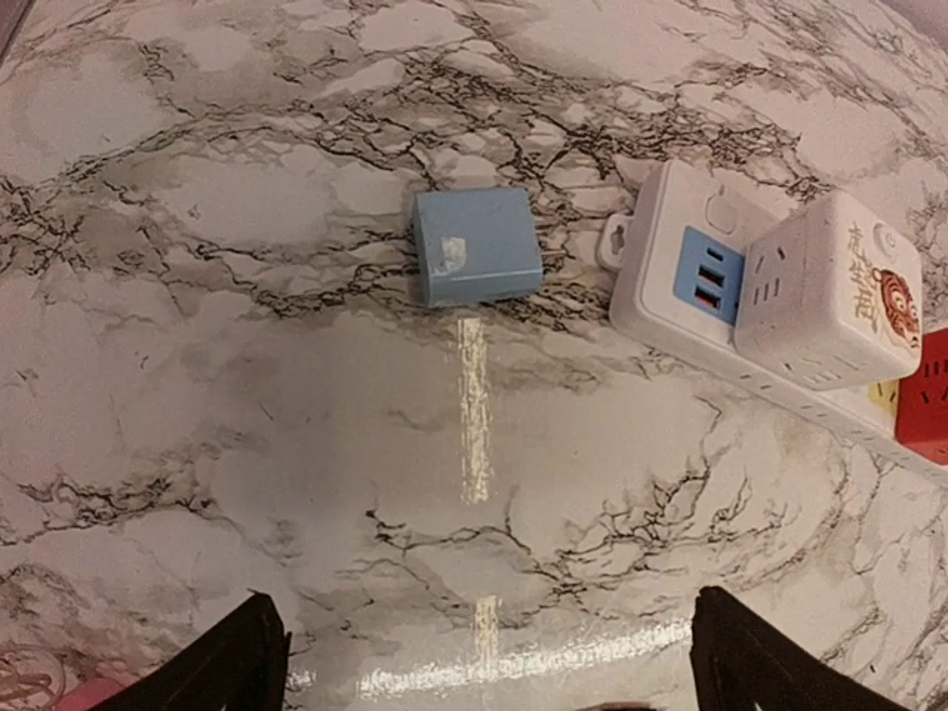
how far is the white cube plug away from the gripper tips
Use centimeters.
14 cm
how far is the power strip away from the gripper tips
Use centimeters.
18 cm
